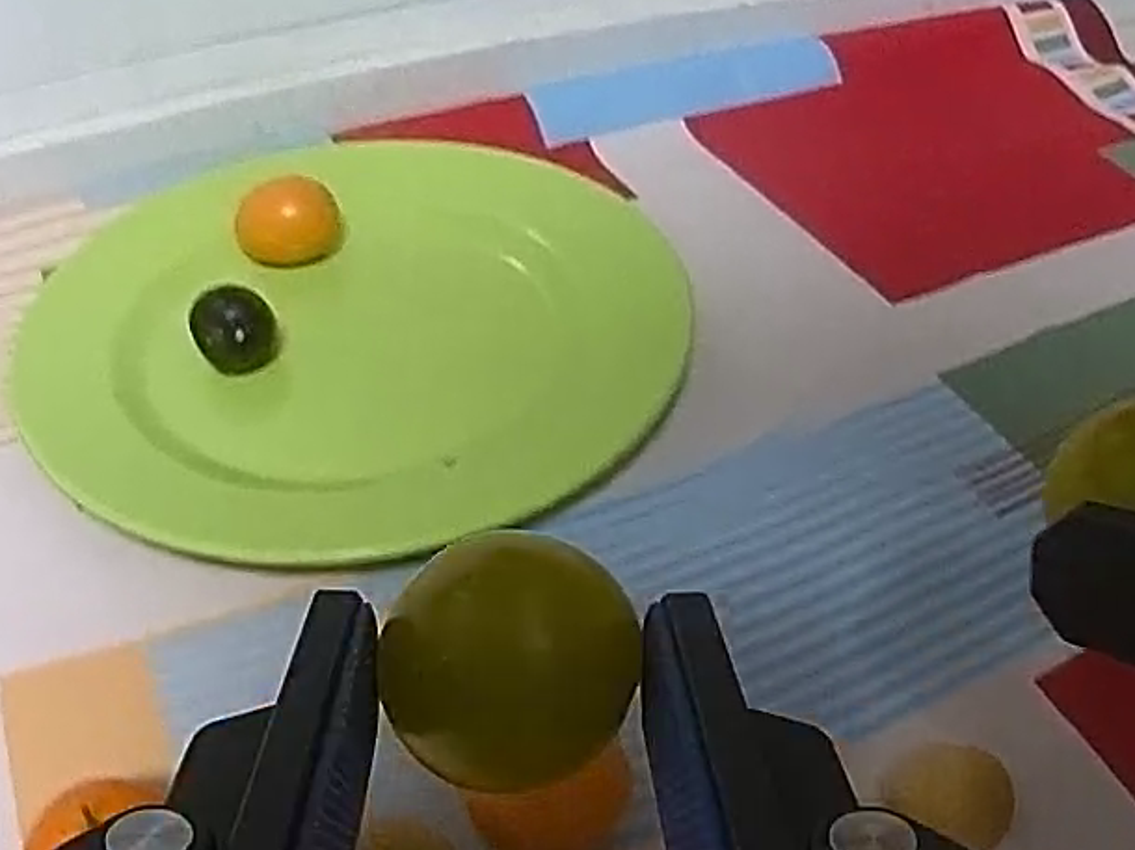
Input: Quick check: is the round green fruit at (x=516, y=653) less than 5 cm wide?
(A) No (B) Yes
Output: (B) Yes
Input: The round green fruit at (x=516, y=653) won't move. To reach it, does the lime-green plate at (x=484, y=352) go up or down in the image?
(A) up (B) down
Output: (B) down
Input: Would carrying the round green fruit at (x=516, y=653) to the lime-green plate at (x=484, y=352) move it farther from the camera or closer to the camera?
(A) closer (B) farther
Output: (B) farther
